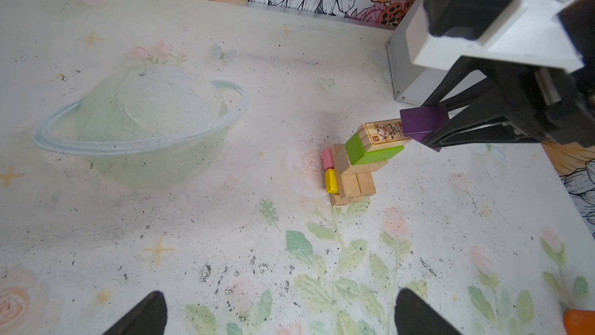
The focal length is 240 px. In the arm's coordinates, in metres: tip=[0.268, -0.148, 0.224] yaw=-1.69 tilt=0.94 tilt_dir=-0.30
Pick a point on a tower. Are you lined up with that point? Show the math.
Tower: pixel (355, 183)
Spot straight below the gripper: (237, 299)
Gap right in the image ≈ 0.147 m
Gap up in the image ≈ 0.131 m
Image right, in the arm's axes = (cos(yaw), sin(yaw)) = (cos(-1.69), sin(-1.69)) = (-0.119, -0.993)
Image up, in the arm's axes = (-sin(yaw), cos(yaw)) = (0.993, -0.119)
Move = gap right × image right + gap up × image up = 0.147 × (-0.119, -0.993) + 0.131 × (0.993, -0.119) = (0.113, -0.162) m
Target = tip + move = (0.268, -0.148) + (0.113, -0.162) = (0.381, -0.310) m
Length of the move = √(0.113² + (-0.162)²) = 0.198 m
Lined up (within 0.02 m)? 0.198 ≥ 0.02, so no
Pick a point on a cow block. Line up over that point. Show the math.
Cow block: pixel (384, 134)
Spot straight below the gripper: (237, 299)
Gap right in the image ≈ 0.146 m
Gap up in the image ≈ 0.158 m
Image right, in the arm's axes = (cos(yaw), sin(yaw)) = (cos(-1.69), sin(-1.69)) = (-0.119, -0.993)
Image up, in the arm's axes = (-sin(yaw), cos(yaw)) = (0.993, -0.119)
Move = gap right × image right + gap up × image up = 0.146 × (-0.119, -0.993) + 0.158 × (0.993, -0.119) = (0.140, -0.164) m
Target = tip + move = (0.268, -0.148) + (0.140, -0.164) = (0.408, -0.312) m
Length of the move = √(0.140² + (-0.164)²) = 0.216 m
Lined up before moving (within 0.02 m)? 0.216 ≥ 0.02, so no
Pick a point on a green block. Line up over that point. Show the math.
Green block: pixel (370, 156)
Spot straight below the gripper: (237, 299)
Gap right in the image ≈ 0.141 m
Gap up in the image ≈ 0.143 m
Image right, in the arm's axes = (cos(yaw), sin(yaw)) = (cos(-1.69), sin(-1.69)) = (-0.119, -0.993)
Image up, in the arm's axes = (-sin(yaw), cos(yaw)) = (0.993, -0.119)
Move = gap right × image right + gap up × image up = 0.141 × (-0.119, -0.993) + 0.143 × (0.993, -0.119) = (0.125, -0.157) m
Target = tip + move = (0.268, -0.148) + (0.125, -0.157) = (0.393, -0.305) m
Length of the move = √(0.125² + (-0.157)²) = 0.201 m
Lined up before moving (within 0.02 m)? 0.201 ≥ 0.02, so no
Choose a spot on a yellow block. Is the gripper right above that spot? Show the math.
Yellow block: pixel (331, 182)
Spot straight below the gripper: (237, 299)
Gap right in the image ≈ 0.120 m
Gap up in the image ≈ 0.137 m
Image right, in the arm's axes = (cos(yaw), sin(yaw)) = (cos(-1.69), sin(-1.69)) = (-0.119, -0.993)
Image up, in the arm's axes = (-sin(yaw), cos(yaw)) = (0.993, -0.119)
Move = gap right × image right + gap up × image up = 0.120 × (-0.119, -0.993) + 0.137 × (0.993, -0.119) = (0.122, -0.135) m
Target = tip + move = (0.268, -0.148) + (0.122, -0.135) = (0.390, -0.283) m
Length of the move = √(0.122² + (-0.135)²) = 0.182 m
Lined up (within 0.02 m)? 0.182 ≥ 0.02, so no
